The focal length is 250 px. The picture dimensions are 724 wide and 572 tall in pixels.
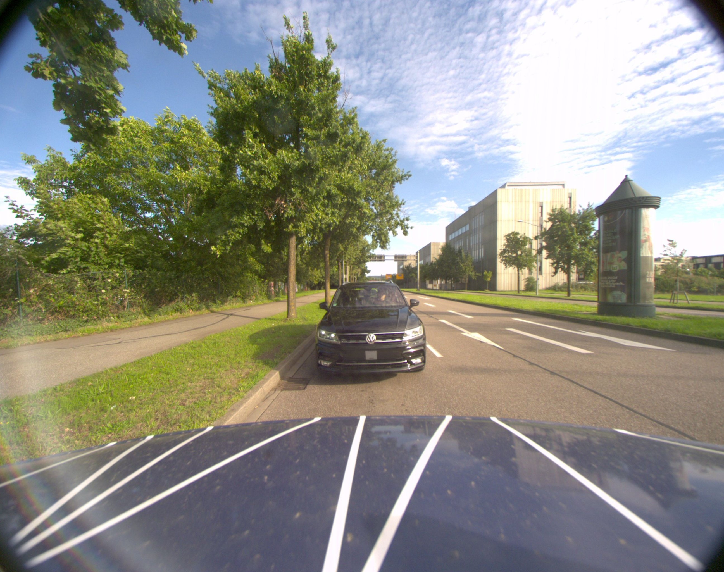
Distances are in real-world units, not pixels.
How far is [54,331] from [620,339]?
592 inches

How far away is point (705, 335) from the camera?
638 centimetres

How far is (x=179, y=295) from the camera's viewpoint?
10.9m

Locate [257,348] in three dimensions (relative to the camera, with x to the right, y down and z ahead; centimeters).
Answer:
(-265, 150, 636)

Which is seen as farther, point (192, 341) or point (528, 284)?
point (528, 284)

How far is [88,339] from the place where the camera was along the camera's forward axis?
273 inches

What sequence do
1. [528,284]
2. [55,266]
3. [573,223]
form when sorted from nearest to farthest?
[55,266] → [573,223] → [528,284]

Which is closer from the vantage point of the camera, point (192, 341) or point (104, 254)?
point (192, 341)

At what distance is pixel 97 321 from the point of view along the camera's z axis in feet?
24.5

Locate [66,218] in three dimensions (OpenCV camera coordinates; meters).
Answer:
(-10.76, -2.54, 9.19)

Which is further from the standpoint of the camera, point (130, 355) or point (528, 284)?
point (528, 284)

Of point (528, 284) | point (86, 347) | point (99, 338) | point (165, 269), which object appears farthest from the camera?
point (528, 284)

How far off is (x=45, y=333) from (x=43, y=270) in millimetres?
4185

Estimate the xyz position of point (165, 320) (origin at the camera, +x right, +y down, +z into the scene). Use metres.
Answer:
(-7.78, 1.25, 9.99)

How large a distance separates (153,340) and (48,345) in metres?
1.96

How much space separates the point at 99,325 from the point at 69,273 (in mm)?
3038

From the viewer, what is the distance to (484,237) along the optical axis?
64.9 m

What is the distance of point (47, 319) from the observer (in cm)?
651

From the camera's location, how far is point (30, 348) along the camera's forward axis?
19.1ft

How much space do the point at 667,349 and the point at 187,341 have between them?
40.0 ft

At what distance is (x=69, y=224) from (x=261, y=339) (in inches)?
344

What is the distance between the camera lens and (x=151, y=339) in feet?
24.1

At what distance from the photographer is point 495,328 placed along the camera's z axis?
8931mm
